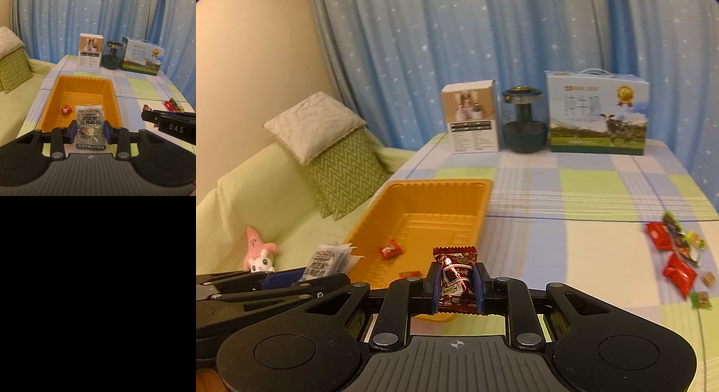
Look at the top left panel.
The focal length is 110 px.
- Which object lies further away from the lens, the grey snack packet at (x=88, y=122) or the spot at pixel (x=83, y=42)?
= spot at pixel (x=83, y=42)
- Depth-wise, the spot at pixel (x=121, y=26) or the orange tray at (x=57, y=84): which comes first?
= orange tray at (x=57, y=84)
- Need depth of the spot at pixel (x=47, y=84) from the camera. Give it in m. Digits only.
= 0.46
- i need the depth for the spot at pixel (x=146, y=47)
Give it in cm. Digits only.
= 59
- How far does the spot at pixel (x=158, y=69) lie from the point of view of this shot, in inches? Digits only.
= 27
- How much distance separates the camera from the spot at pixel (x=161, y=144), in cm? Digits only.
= 7
